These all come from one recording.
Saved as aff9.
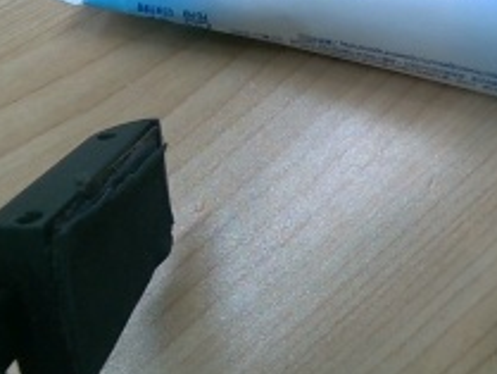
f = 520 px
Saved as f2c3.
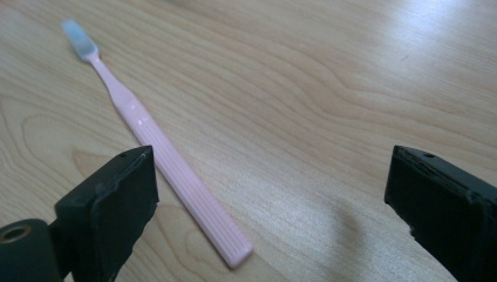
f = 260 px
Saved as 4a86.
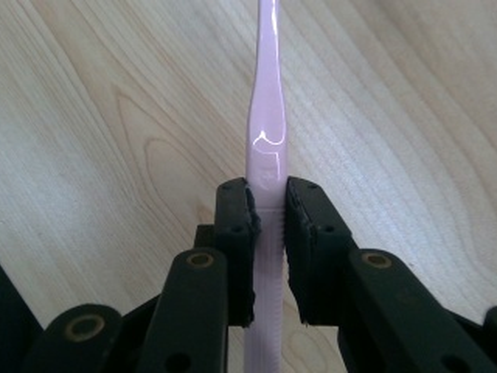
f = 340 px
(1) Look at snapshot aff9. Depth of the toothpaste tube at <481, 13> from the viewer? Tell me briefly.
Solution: I'd say 107 millimeters.
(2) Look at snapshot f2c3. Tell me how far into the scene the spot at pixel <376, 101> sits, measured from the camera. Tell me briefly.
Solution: The spot at pixel <376, 101> sits about 151 millimeters away.
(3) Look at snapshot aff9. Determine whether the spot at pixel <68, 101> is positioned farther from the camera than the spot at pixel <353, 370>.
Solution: yes
